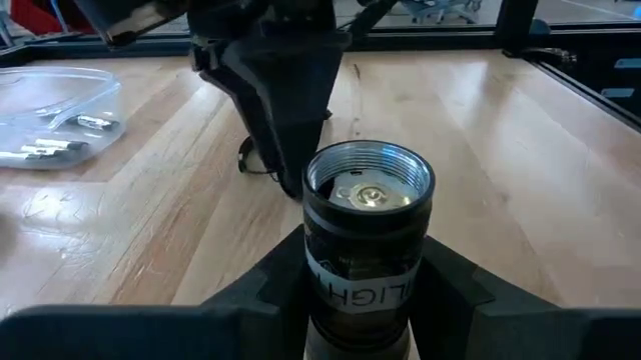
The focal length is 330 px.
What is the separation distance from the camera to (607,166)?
22.3 centimetres

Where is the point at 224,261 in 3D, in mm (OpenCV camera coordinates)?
(-52, 42, 171)

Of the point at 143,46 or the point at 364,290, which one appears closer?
the point at 364,290

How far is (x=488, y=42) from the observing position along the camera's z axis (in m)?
0.443

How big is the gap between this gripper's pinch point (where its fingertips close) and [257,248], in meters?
0.083

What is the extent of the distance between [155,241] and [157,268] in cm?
2.1

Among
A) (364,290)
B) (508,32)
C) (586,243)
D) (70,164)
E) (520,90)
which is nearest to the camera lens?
(364,290)

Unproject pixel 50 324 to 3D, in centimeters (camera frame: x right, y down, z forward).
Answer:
(-3.0, 1.6, 3.5)

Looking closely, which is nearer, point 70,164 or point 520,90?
point 70,164

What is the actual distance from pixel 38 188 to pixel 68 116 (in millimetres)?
84

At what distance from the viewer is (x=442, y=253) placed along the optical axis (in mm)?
82

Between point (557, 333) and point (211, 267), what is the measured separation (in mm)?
157

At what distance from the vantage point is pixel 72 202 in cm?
21.7

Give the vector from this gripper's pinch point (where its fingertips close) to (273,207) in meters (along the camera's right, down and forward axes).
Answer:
(-0.041, -0.003, 0.093)

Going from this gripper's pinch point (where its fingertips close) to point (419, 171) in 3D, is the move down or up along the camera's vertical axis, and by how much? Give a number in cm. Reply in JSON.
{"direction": "up", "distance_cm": 2.2}

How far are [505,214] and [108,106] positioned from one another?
354 millimetres

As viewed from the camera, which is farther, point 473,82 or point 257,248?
point 473,82

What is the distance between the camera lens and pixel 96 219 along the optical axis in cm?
20.2

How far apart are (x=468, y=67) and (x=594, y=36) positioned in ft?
0.616

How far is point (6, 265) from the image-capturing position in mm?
176

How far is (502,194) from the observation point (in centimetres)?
20.5

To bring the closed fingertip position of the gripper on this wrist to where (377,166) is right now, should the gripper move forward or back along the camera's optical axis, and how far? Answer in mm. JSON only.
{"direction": "back", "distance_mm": 28}

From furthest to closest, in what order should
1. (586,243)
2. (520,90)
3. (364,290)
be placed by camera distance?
(520,90) > (586,243) > (364,290)

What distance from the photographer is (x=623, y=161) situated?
22.6 cm

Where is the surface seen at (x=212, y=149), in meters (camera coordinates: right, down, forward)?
(-0.089, -0.026, 0.261)

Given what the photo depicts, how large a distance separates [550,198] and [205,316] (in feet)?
0.742

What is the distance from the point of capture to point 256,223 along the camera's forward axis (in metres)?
0.192
